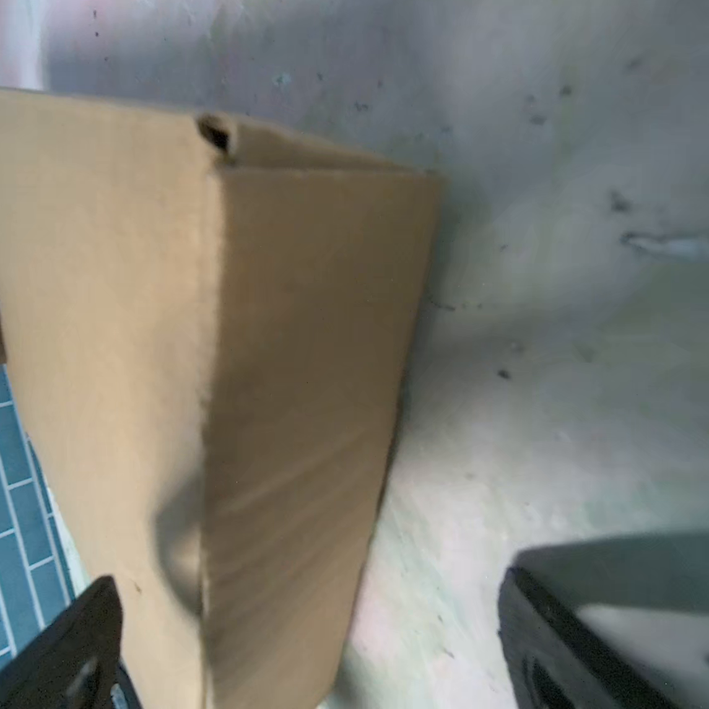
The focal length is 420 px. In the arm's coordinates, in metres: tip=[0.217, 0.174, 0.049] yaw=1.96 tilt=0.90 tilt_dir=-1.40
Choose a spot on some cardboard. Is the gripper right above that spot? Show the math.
Cardboard: at (201, 256)
Spot straight below the gripper: (403, 522)
Error right in the picture ≈ 0.005 m, after correcting for the viewing angle (in raw pixels, the point is left of the landing spot)
Error up in the picture ≈ 0.072 m
Picture right, in the arm's axes = (cos(yaw), sin(yaw)) = (cos(1.96), sin(1.96)) = (-0.379, 0.925)
Picture up, in the arm's axes = (-sin(yaw), cos(yaw)) = (-0.925, -0.379)
Move = error right * picture right + error up * picture up = 0.005 * (-0.379, 0.925) + 0.072 * (-0.925, -0.379) = (-0.068, -0.023) m
Goal = tip + move = (0.217, 0.174) + (-0.068, -0.023) = (0.149, 0.151) m
Distance to move = sqrt((-0.068)^2 + (-0.023)^2) = 0.072 m
Lined up (within 0.02 m)? 0.072 >= 0.02, so no
